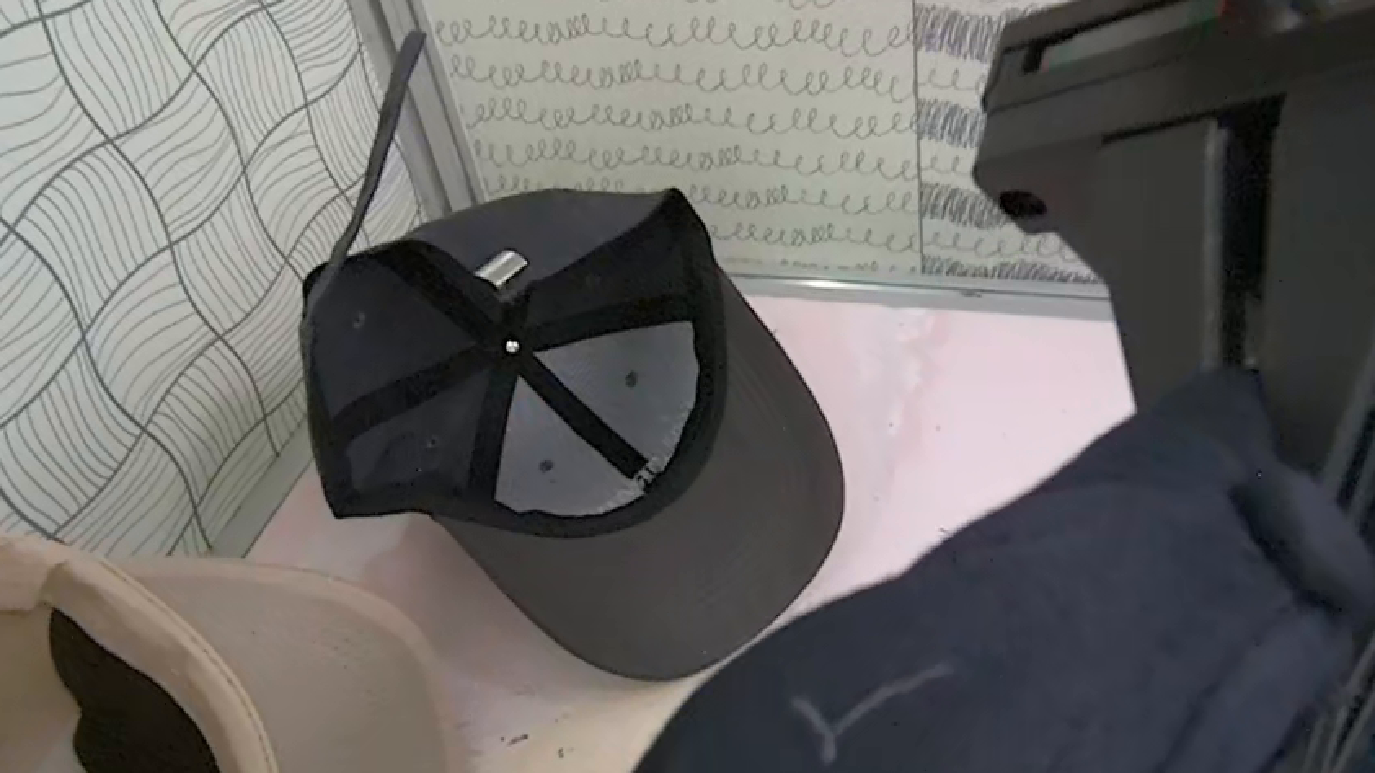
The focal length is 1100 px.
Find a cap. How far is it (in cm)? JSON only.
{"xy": [553, 387], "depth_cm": 61.8}
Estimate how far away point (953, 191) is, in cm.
71.6
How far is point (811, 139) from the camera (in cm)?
71.5
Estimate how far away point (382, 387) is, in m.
0.575
